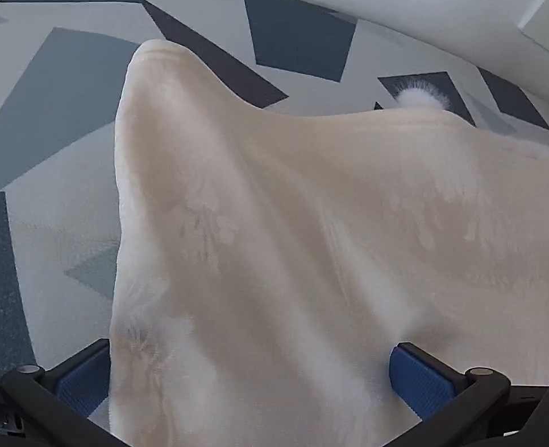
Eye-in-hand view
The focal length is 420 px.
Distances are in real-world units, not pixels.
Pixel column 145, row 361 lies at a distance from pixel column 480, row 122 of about 0.350 metres.
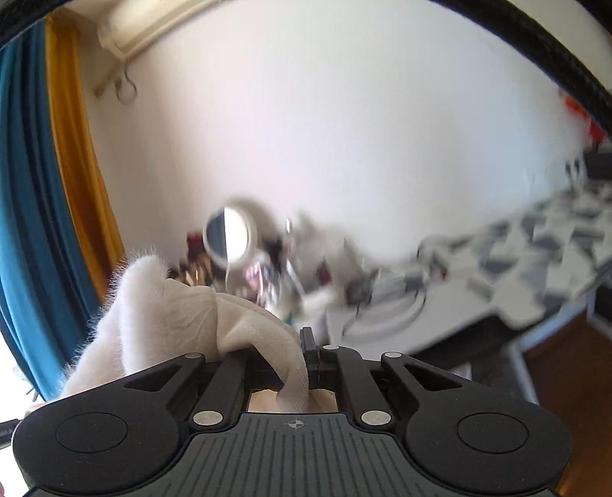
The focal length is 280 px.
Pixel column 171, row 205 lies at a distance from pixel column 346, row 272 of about 0.724 metres.
